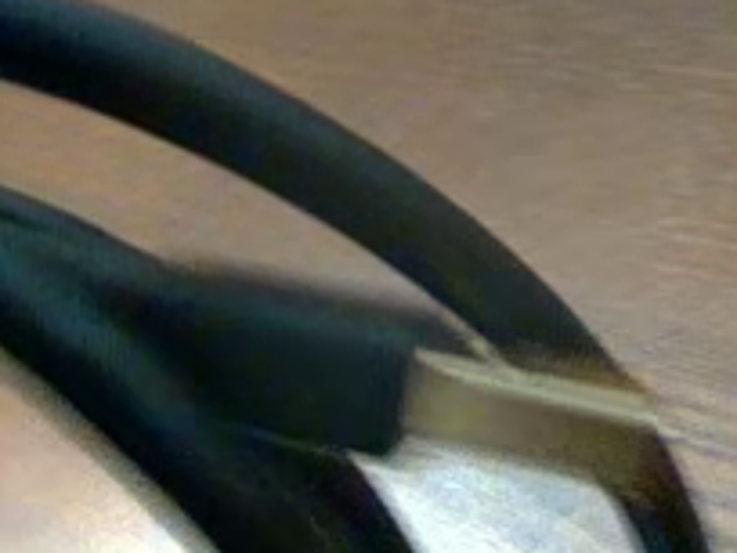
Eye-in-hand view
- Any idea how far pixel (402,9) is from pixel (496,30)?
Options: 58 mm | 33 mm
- 33 mm
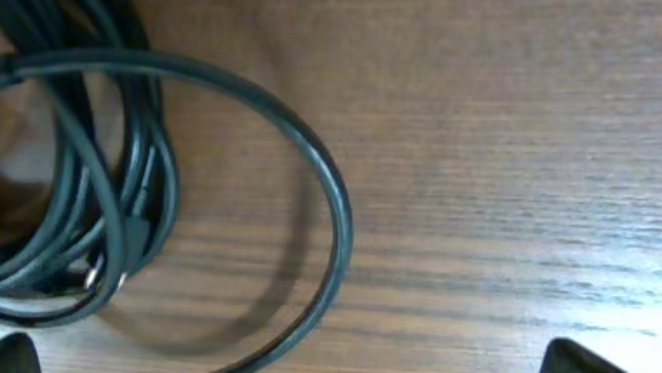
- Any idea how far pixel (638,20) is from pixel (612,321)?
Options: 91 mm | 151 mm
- 91 mm
